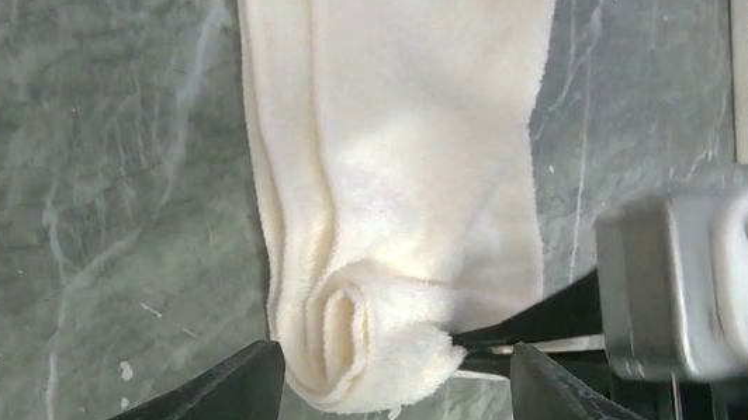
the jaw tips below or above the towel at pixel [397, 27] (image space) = below
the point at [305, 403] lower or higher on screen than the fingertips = lower
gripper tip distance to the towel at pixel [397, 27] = 17 centimetres
